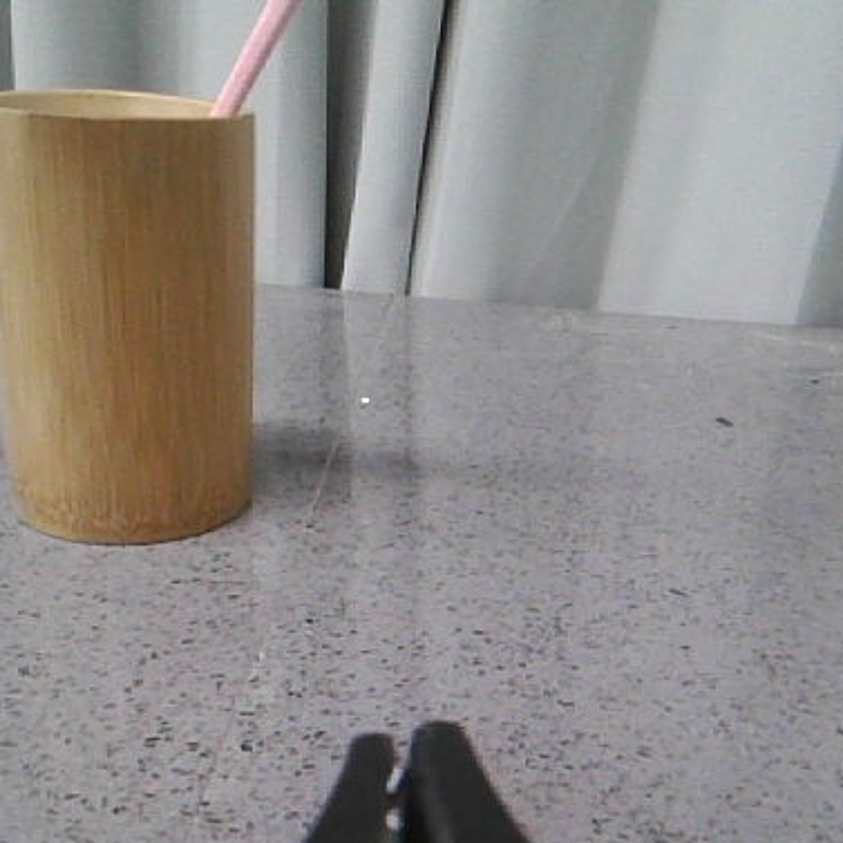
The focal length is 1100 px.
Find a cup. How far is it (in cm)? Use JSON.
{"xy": [110, 195], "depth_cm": 30.2}
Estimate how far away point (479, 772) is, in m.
0.103
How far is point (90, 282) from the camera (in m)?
0.312
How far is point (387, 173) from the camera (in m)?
0.653
